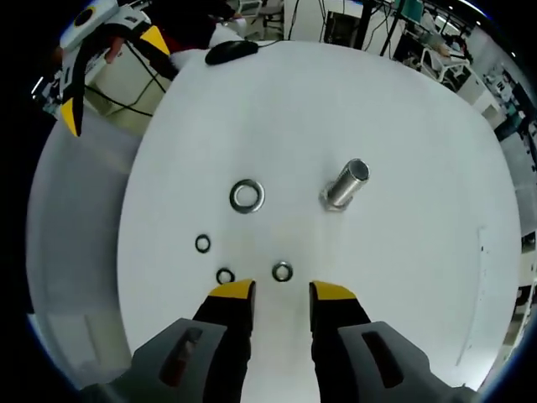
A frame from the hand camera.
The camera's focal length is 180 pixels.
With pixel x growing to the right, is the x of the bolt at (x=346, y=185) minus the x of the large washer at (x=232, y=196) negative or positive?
Positive
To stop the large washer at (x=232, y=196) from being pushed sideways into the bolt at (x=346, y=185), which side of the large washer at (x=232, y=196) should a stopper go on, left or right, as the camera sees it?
Right
